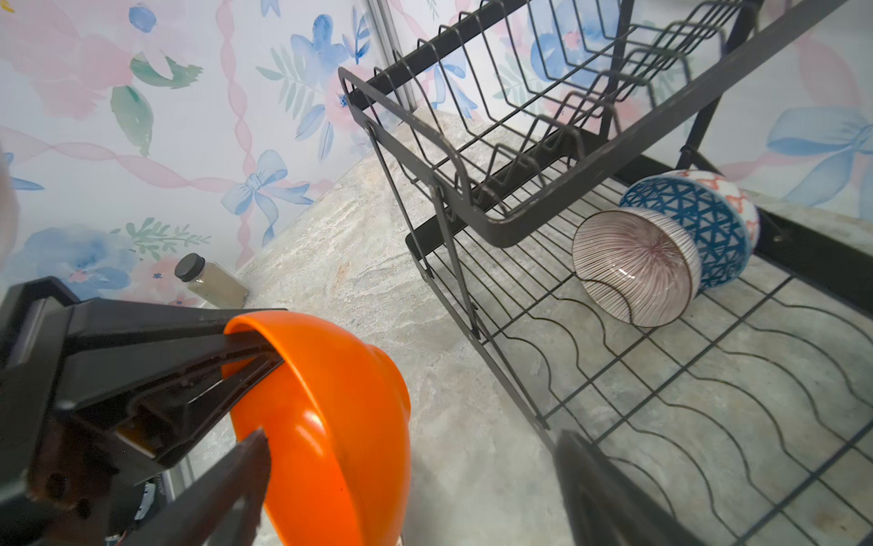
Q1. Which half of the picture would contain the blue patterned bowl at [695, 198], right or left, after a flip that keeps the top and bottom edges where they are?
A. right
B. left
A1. B

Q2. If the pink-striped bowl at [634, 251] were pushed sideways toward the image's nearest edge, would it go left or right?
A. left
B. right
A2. B

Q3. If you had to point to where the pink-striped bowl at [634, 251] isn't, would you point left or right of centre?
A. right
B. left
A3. B

